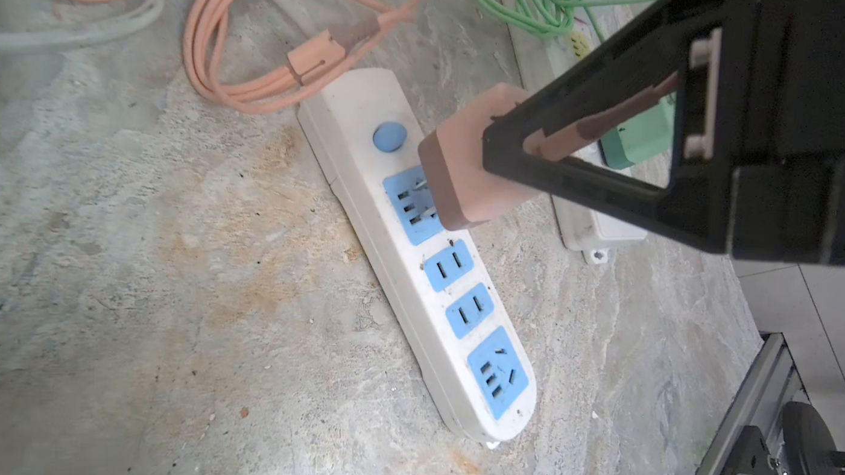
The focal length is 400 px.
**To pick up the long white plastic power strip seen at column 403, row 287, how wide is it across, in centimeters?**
5.5 cm

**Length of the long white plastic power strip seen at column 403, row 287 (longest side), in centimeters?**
It measures roughly 18.6 cm.

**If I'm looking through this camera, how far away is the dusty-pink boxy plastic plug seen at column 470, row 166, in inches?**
Close to 6.9 in.

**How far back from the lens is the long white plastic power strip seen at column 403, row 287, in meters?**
About 0.198 m from the camera.

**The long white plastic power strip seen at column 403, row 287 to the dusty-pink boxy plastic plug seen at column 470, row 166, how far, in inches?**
Roughly 2.4 in in a straight line.

